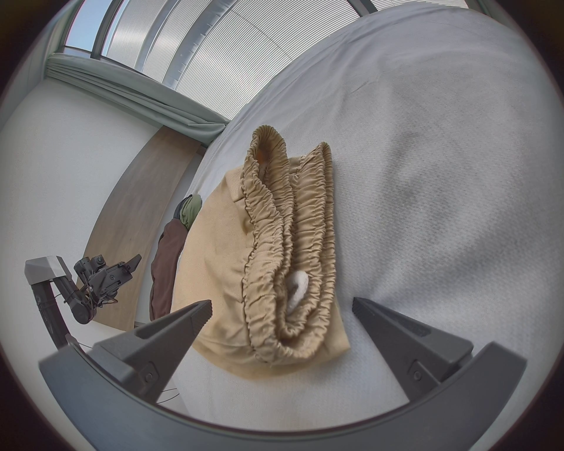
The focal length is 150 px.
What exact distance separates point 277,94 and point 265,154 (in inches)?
15.66

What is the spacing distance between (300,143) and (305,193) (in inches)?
3.60

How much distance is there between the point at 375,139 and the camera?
9.0 centimetres

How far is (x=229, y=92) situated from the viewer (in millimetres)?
877

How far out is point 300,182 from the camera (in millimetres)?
109

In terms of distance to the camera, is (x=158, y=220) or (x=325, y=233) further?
(x=158, y=220)

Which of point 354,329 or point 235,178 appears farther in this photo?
point 235,178

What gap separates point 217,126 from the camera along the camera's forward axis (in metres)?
1.026

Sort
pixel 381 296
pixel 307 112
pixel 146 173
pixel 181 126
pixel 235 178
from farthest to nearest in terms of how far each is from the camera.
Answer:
pixel 181 126 → pixel 146 173 → pixel 307 112 → pixel 235 178 → pixel 381 296

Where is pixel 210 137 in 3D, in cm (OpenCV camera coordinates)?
(-58.4, -72.8, 107.8)

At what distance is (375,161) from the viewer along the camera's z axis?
86 mm

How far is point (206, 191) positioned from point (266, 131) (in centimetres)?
41.2

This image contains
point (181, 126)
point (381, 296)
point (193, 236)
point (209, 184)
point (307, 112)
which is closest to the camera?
point (381, 296)

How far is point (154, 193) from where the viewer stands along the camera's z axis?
2.700 feet

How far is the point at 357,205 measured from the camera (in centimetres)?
8.7

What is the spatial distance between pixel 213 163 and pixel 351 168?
1.980ft

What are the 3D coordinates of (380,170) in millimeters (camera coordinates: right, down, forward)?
(62, -35, 81)

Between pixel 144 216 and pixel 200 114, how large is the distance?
0.870 meters

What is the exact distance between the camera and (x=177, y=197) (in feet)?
3.097

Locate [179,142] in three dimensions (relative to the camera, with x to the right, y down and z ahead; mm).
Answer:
(-864, -702, 1032)

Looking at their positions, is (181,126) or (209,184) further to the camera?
(181,126)

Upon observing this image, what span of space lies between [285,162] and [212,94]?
4.321 feet

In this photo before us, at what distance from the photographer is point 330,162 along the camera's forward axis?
0.109m
